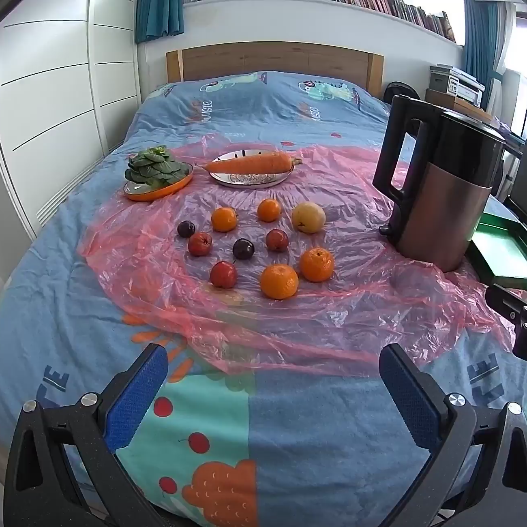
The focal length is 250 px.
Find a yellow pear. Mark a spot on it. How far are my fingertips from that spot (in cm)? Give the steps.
Where the fingertips would meet: pixel (270, 338), depth: about 13.1 cm
Yellow pear: pixel (307, 218), depth: about 36.7 cm
Forward = object depth - fingertip depth = 36.7 - 13.1 = 23.6 cm
Right of the fingertips: about 5.5 cm
Down from the fingertips: about -11.7 cm
Straight-line distance = sqrt(forward^2 + right^2 + down^2) = sqrt(23.6^2 + 5.5^2 + (-11.7)^2) = 26.9 cm
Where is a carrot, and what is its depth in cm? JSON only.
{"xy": [273, 161], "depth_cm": 49.4}
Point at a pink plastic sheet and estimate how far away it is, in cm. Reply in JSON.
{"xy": [379, 299], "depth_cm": 28.7}
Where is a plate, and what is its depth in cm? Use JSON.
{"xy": [228, 180], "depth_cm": 48.9}
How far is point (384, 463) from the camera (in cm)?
15.9
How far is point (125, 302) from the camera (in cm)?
27.2
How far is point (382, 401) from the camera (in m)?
0.202
